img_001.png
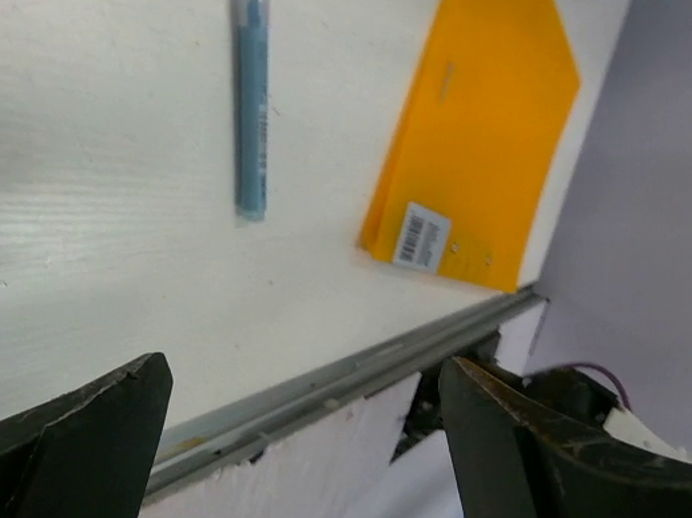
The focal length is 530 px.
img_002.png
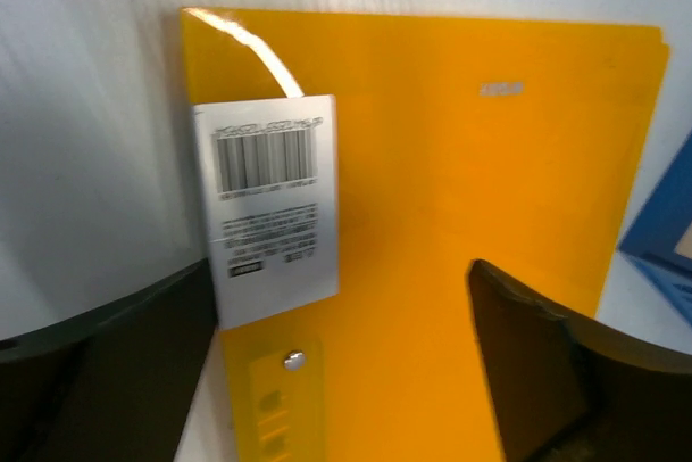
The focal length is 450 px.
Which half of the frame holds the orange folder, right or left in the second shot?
right
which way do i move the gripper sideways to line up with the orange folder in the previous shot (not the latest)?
right
